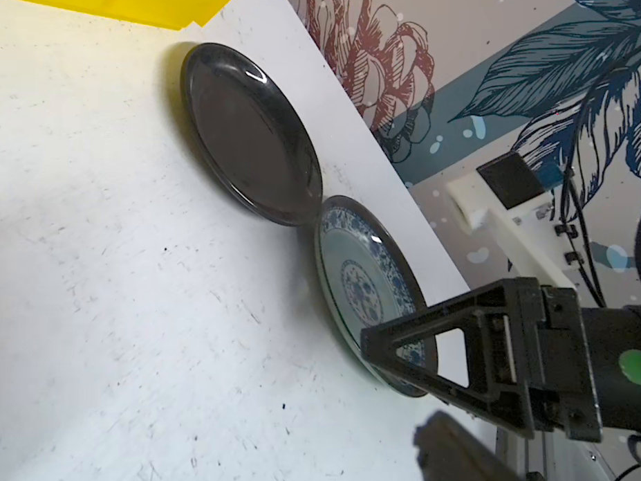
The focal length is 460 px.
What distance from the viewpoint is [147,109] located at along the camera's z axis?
0.920 ft

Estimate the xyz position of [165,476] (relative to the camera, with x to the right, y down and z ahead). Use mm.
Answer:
(-67, 93, 202)

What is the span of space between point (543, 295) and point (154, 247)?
0.198 m

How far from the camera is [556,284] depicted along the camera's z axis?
306mm

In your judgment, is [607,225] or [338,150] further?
[607,225]

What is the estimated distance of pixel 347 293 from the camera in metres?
0.387

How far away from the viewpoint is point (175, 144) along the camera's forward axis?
11.43 inches

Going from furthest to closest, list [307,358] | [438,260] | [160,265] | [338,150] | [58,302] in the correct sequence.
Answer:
1. [438,260]
2. [338,150]
3. [307,358]
4. [160,265]
5. [58,302]

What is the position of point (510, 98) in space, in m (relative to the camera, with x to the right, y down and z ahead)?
(0.213, -0.160, 0.612)

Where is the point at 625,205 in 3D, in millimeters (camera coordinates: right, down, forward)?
(316, -43, 618)

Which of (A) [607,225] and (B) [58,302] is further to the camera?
(A) [607,225]

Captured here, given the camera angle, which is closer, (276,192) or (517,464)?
(276,192)

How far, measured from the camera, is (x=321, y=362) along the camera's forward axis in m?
0.331

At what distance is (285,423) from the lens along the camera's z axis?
278 mm

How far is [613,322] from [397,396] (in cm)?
14.8

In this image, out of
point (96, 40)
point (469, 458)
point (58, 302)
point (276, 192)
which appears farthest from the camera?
point (276, 192)

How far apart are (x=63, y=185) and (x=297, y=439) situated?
0.600 feet

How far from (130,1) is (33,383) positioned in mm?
230

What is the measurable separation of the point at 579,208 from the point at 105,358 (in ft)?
1.910

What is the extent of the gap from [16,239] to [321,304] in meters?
0.224

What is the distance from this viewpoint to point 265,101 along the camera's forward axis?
393 millimetres

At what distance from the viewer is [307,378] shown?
1.016 ft

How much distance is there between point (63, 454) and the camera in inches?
6.57
